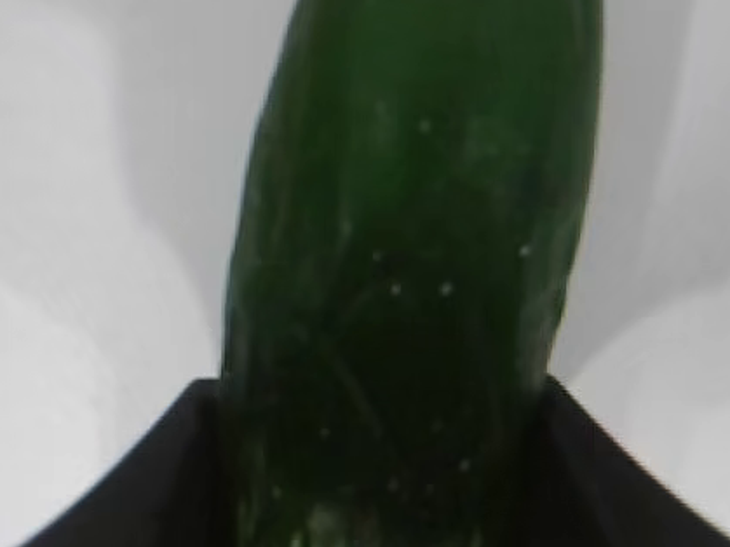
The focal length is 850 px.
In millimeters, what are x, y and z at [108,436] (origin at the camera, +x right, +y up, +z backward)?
(-40, -26, -137)

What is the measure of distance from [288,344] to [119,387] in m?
0.052

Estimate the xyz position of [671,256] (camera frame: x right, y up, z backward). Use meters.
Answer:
(0.042, 0.002, -0.117)

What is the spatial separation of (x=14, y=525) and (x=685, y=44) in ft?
0.419

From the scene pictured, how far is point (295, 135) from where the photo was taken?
0.089 m

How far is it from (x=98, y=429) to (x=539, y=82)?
3.51 inches

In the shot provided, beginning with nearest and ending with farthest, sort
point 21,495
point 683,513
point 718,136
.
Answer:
1. point 683,513
2. point 718,136
3. point 21,495

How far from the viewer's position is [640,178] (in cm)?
11.3

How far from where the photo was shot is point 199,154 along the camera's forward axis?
0.118m

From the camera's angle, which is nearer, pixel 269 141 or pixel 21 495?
pixel 269 141

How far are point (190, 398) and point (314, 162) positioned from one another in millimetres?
42

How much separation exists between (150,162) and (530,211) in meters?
0.056

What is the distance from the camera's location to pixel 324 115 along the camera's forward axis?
0.287 feet

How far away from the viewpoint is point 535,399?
10.8 centimetres

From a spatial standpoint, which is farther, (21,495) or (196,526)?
(21,495)

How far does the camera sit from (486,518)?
0.099 meters

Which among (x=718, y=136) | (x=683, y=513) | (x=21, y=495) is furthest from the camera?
(x=21, y=495)

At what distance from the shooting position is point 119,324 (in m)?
0.130

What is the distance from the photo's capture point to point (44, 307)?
130mm

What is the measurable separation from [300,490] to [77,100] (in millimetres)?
62

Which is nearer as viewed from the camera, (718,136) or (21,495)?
(718,136)

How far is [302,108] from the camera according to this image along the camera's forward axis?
0.291 feet

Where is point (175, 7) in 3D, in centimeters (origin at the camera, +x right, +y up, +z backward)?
(-2.5, 3.5, -11.2)
